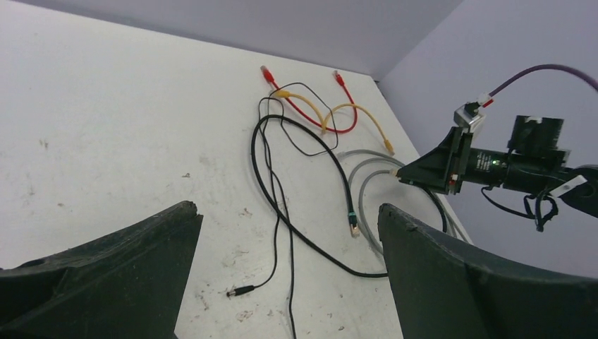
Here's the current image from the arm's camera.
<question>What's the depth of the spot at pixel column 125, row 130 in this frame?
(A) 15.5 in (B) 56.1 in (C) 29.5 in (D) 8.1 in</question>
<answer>A</answer>
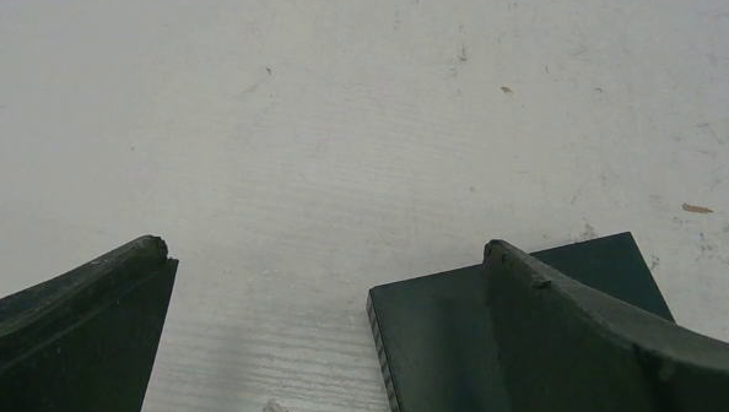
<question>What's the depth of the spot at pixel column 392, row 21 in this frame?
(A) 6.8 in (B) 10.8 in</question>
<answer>B</answer>
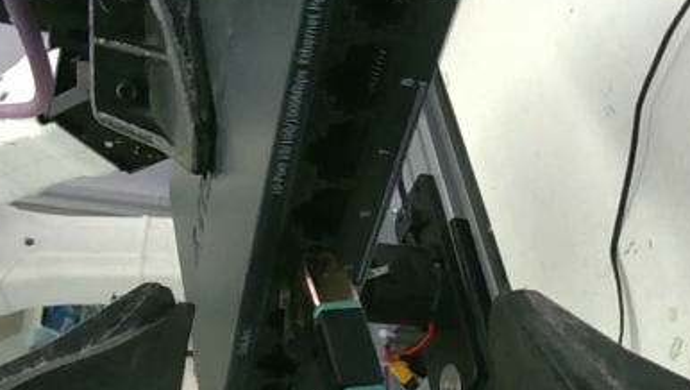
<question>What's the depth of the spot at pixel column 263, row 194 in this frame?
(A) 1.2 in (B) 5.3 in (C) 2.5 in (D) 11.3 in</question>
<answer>B</answer>
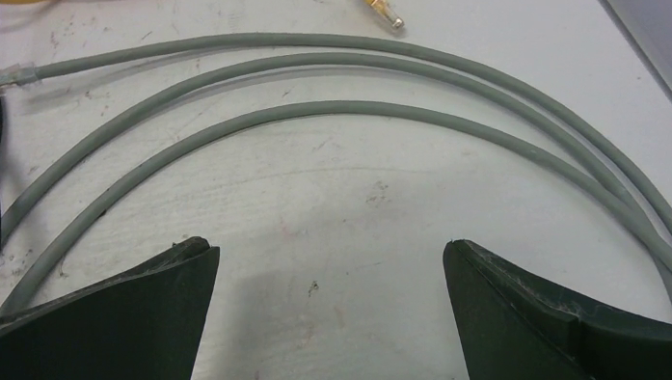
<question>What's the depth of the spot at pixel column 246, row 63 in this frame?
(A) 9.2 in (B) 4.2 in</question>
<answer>A</answer>
